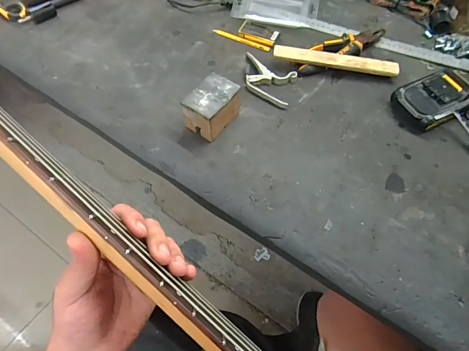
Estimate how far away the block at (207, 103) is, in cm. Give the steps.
Opposite edges: (233, 82), (189, 129)
Real size ≈ 9.2 cm
Apparent size = √((233 - 189)² + (129 - 82)²) = 64 px
Focal length ≈ 330 px
Distance = focal length · real size / apparent size = 330 · 9.2 / 64 = 47.4 cm
